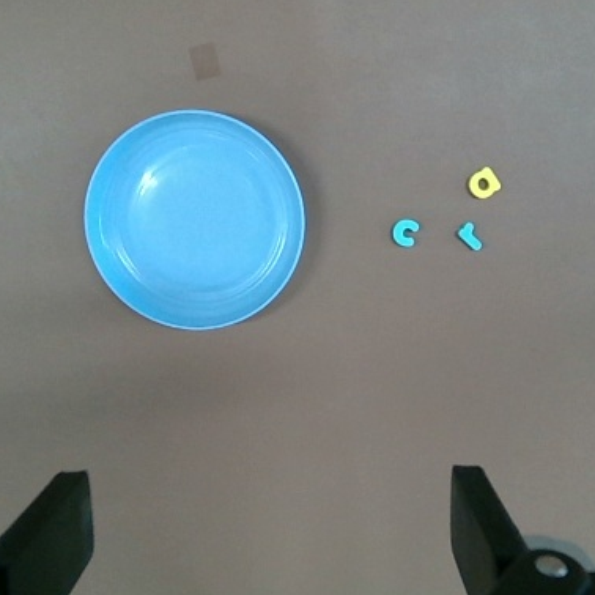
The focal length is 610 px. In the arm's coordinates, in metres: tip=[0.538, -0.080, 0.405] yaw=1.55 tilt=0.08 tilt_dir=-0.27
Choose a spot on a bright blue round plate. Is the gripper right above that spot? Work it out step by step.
Bright blue round plate: at (194, 206)
Spot straight below the gripper: (311, 247)
Error right in the image: about -0.107 m
Error up in the image: about 0.040 m
Image right, in the arm's axes = (cos(yaw), sin(yaw)) = (cos(1.55), sin(1.55)) = (0.021, 1.000)
Image up, in the arm's axes = (-sin(yaw), cos(yaw)) = (-1.000, 0.021)
Move = error right * image right + error up * image up = -0.107 * (0.021, 1.000) + 0.040 * (-1.000, 0.021) = (-0.042, -0.106) m
New position = tip + move = (0.538, -0.080) + (-0.042, -0.106) = (0.496, -0.186) m
Length of the move = sqrt((-0.042)^2 + (-0.106)^2) = 0.114 m
Lined up (within 0.02 m)? 0.114 >= 0.02, so no
